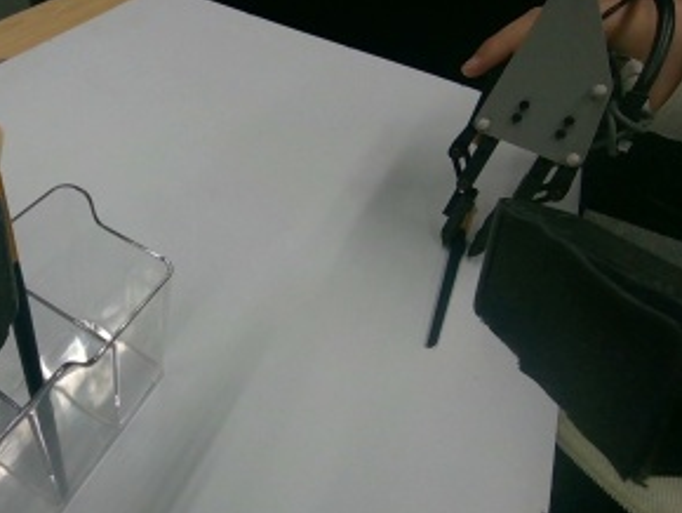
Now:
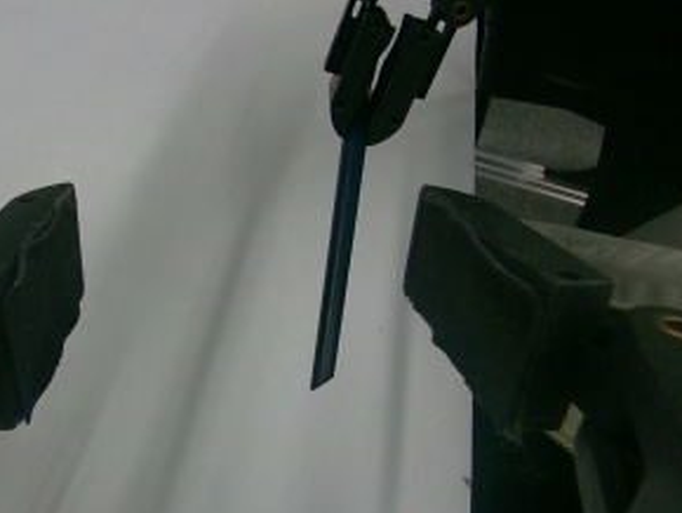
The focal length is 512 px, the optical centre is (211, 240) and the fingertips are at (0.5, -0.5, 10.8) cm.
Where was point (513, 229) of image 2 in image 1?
[630, 253]
